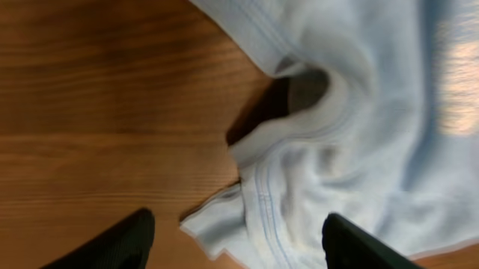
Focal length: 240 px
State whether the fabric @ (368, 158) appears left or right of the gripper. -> right
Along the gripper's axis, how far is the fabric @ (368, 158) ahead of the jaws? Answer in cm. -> 8.1 cm
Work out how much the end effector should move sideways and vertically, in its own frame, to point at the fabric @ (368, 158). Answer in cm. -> right by 9.4 cm, down by 2.0 cm
